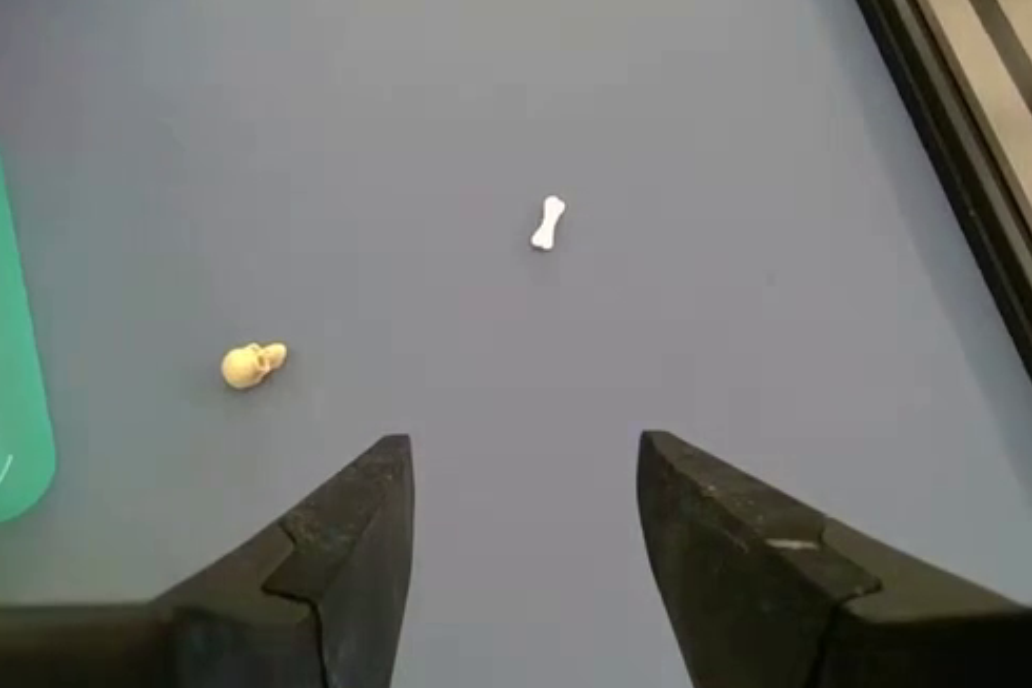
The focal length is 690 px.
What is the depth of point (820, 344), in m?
0.291
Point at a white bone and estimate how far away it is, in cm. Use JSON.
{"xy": [548, 226], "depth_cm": 29.6}
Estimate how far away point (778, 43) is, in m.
0.352
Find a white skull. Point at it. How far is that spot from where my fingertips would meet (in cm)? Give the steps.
Where the fingertips would meet: at (521, 480), depth: about 10.9 cm
White skull: at (253, 362), depth: about 25.8 cm
Forward = object depth - fingertip depth = 25.8 - 10.9 = 14.9 cm
Right of the fingertips: about -8.6 cm
Down from the fingertips: about -1.9 cm
Distance = sqrt(forward^2 + right^2 + down^2) = sqrt(14.9^2 + (-8.6)^2 + (-1.9)^2) = 17.3 cm
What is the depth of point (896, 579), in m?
0.062
